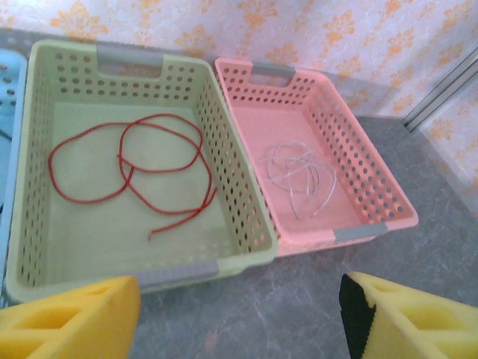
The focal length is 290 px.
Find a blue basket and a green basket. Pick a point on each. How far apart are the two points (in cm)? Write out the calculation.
Blue basket: pixel (12, 61), depth: about 30.4 cm
Green basket: pixel (67, 244), depth: about 28.8 cm
Difference across the image: about 19.9 cm
Depth difference = 30.4 - 28.8 = 1.6 cm
Distance = sqrt(difference across the image^2 + depth difference^2) = sqrt(19.9^2 + 1.6^2) = 20.0 cm
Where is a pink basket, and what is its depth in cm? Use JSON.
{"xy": [306, 111], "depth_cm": 54.8}
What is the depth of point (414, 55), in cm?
54.7
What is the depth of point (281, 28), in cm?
42.3
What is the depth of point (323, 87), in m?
0.510
